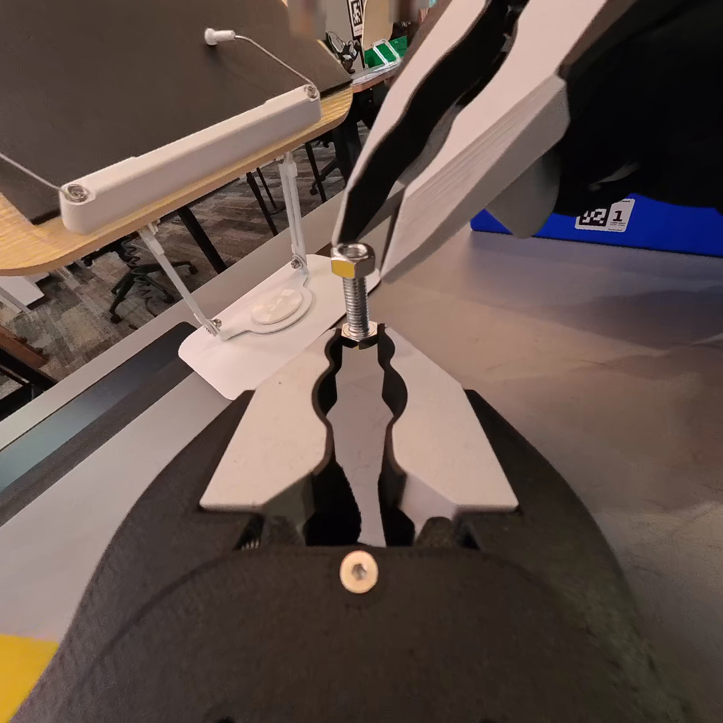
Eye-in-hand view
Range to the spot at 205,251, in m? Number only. 1.788
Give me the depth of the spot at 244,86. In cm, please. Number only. 24.7
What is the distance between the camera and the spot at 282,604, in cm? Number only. 4.6
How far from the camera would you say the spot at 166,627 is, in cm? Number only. 4.3
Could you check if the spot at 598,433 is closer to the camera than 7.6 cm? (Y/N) N
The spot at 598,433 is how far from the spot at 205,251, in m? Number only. 2.046
